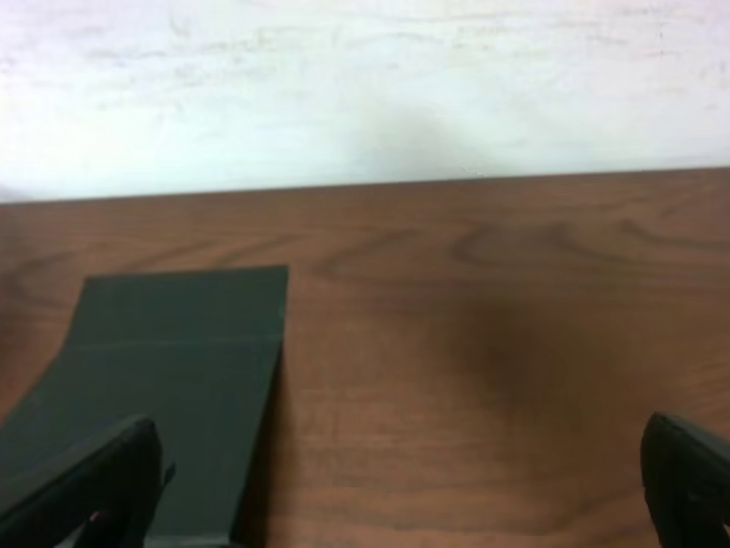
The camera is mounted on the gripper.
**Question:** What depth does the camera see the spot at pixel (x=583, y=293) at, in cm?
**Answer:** Close to 43.7 cm.

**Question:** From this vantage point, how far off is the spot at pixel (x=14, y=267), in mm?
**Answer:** Somewhere near 514 mm.

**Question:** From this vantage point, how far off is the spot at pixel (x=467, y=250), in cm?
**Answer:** Approximately 47.4 cm.

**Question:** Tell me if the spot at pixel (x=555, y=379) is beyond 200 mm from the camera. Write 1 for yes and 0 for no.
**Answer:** 1

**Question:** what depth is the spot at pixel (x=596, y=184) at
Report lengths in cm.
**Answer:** Approximately 50.3 cm.

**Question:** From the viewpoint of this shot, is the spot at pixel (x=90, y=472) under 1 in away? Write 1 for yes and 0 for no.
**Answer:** 0

